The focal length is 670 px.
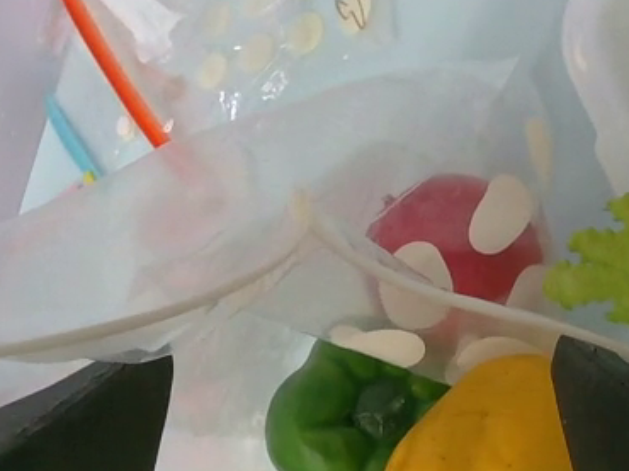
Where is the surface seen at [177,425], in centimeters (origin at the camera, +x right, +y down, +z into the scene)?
(-9.6, 13.3, 46.1)

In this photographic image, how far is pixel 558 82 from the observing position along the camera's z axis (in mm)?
350

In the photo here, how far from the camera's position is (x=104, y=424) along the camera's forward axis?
0.110 metres

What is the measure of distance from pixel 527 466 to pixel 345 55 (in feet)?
1.108

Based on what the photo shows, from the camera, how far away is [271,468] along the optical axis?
16.15 inches

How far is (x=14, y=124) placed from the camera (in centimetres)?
69.1

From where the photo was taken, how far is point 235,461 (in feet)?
1.407

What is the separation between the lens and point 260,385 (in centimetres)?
42.6

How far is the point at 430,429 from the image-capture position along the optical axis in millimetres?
179

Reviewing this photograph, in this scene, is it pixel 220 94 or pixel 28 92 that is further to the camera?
pixel 28 92

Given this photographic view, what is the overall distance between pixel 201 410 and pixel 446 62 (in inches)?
10.82

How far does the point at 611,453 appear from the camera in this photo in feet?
0.361

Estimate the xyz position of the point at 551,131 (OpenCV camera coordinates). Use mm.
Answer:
(122, -53, 342)

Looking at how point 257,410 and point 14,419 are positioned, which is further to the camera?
point 257,410

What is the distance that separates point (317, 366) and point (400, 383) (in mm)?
32

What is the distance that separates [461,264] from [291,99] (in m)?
0.263

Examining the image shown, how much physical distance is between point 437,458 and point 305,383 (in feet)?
0.275

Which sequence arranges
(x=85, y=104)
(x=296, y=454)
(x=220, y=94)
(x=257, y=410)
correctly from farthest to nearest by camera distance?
(x=85, y=104) → (x=220, y=94) → (x=257, y=410) → (x=296, y=454)

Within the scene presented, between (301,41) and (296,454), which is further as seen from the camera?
(301,41)

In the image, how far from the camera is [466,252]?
0.233m

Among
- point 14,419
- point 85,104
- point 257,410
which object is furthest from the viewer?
point 85,104

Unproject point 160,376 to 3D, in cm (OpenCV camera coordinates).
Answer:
(-3.0, 2.8, 13.1)

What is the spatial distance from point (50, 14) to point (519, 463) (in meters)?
0.668
